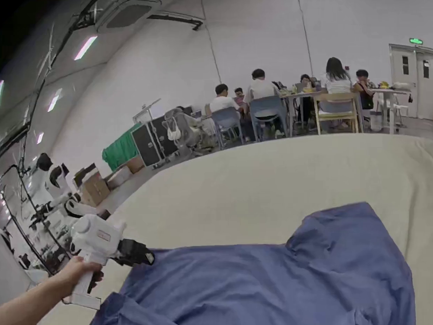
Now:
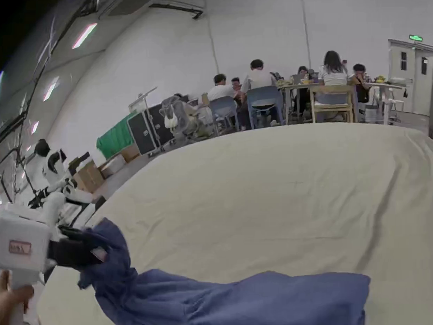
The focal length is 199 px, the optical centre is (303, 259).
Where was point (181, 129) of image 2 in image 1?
[184, 141]
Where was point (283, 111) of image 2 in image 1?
[287, 120]
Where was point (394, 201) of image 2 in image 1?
[415, 231]
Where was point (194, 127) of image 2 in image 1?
[198, 138]
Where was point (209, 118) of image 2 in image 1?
[213, 129]
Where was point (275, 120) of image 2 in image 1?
[279, 130]
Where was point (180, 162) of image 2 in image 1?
[180, 179]
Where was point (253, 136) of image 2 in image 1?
[258, 149]
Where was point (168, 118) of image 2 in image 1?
[171, 131]
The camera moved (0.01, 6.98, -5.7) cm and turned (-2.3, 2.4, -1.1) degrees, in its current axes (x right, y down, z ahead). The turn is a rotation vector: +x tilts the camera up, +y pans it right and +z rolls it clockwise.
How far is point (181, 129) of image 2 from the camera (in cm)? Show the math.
Match in image 1: (184, 141)
Lens distortion: too large to triangulate
Estimated depth: about 263.5 cm
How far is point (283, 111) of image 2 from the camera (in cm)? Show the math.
Match in image 1: (287, 120)
Lens distortion: too large to triangulate
Estimated depth: about 262.1 cm
